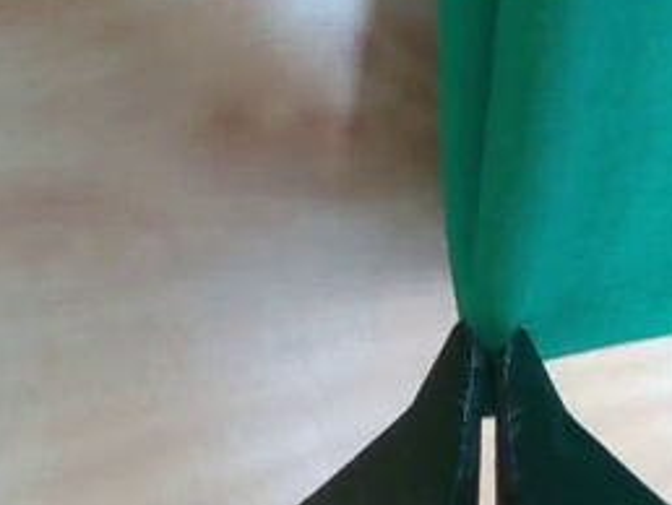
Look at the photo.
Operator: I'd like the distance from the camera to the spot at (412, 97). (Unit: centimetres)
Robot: Maybe 14.2 centimetres.
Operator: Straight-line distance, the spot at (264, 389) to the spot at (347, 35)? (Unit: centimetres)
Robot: About 6.0 centimetres.
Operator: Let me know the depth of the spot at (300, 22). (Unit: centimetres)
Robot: About 13.1 centimetres.
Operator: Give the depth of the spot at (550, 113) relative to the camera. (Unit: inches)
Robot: It's 5.5 inches away.
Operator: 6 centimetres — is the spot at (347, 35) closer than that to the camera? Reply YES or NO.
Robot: NO.
